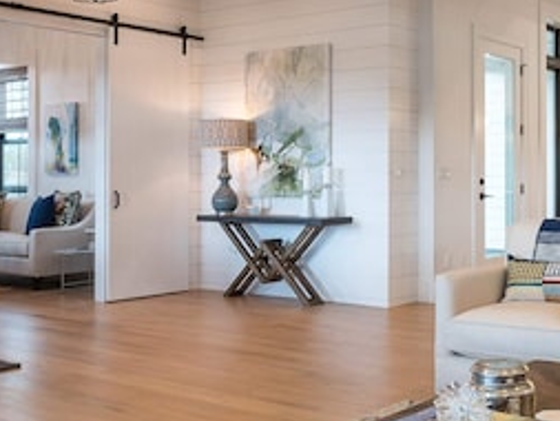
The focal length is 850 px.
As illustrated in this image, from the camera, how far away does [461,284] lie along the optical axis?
3.97 metres

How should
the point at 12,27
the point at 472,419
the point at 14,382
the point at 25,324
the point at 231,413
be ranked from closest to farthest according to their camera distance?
the point at 472,419
the point at 231,413
the point at 14,382
the point at 25,324
the point at 12,27

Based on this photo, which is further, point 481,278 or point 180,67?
point 180,67

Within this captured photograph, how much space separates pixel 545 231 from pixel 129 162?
432 cm

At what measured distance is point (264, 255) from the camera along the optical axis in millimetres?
7425

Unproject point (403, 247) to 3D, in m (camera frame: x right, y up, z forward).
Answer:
(1.02, -0.30, 6.97)

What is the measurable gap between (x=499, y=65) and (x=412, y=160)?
162 cm

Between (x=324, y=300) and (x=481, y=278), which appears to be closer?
(x=481, y=278)

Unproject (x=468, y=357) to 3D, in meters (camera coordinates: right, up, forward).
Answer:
(0.85, -0.66, 3.82)

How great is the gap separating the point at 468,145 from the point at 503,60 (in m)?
1.09

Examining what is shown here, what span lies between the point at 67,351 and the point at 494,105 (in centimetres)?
449

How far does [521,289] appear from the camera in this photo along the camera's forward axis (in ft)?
13.3

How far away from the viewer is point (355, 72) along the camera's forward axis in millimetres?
6953

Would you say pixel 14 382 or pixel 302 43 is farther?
pixel 302 43

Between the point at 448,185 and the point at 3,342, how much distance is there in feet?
11.9

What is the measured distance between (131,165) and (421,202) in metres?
2.52

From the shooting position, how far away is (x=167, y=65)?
309 inches

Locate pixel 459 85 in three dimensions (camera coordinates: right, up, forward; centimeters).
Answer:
(156, 109, 726)

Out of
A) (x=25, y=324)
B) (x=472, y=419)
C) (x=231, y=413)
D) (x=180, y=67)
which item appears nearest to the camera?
(x=472, y=419)

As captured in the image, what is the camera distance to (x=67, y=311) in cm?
716

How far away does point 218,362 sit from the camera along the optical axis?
5055 millimetres

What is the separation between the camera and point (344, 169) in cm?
708

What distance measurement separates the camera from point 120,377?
477 cm
